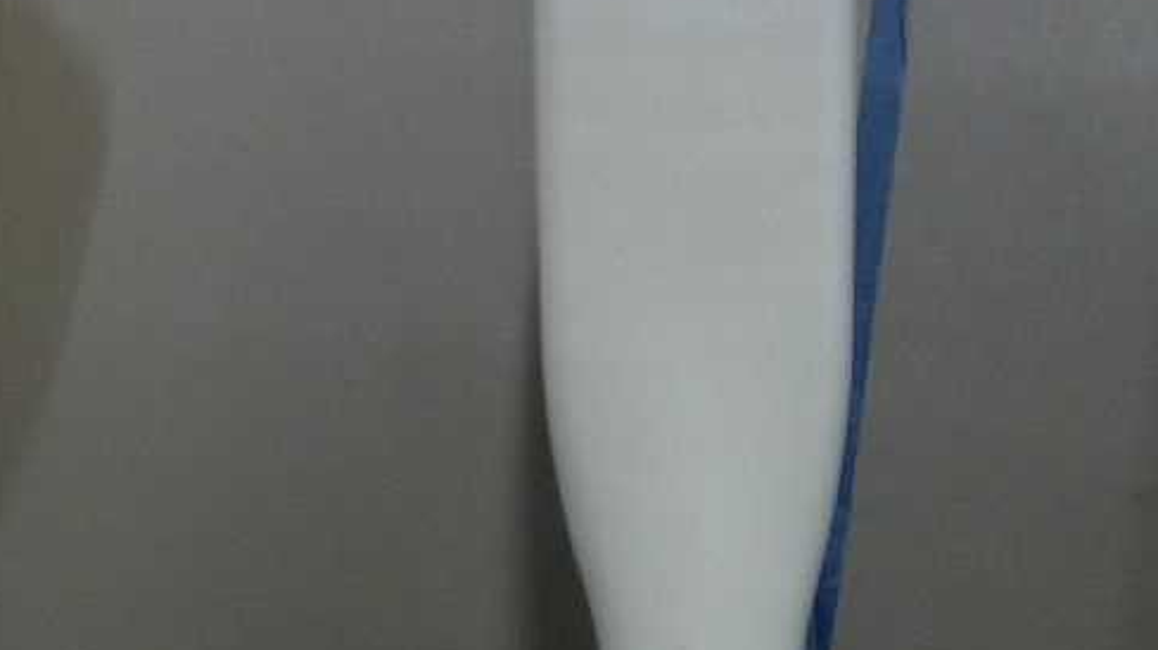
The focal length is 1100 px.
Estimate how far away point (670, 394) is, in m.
0.148
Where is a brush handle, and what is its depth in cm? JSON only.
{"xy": [710, 190], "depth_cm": 15.0}
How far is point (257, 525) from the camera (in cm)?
29.2
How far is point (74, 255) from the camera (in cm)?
30.9
